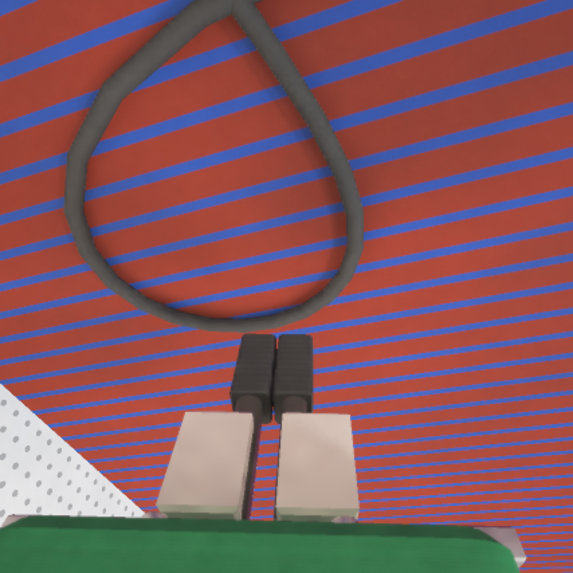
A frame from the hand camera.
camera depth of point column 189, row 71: 11.1 cm
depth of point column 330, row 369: 18.6 cm
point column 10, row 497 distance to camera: 37.7 cm
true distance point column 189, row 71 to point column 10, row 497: 45.4 cm
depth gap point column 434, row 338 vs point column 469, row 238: 3.2 cm
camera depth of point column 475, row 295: 15.1 cm
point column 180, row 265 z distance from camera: 15.5 cm
